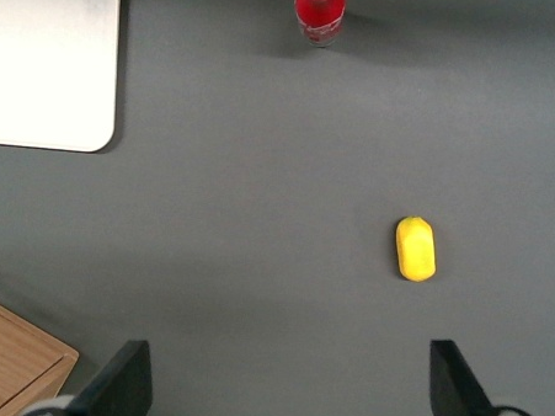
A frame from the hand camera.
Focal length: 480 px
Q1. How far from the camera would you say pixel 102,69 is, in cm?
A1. 61.4

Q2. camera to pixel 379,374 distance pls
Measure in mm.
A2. 645

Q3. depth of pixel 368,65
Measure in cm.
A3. 58.5

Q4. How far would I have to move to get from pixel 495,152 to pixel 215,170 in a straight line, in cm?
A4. 36.2

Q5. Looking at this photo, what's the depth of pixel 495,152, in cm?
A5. 58.7

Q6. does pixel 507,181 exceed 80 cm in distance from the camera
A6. no

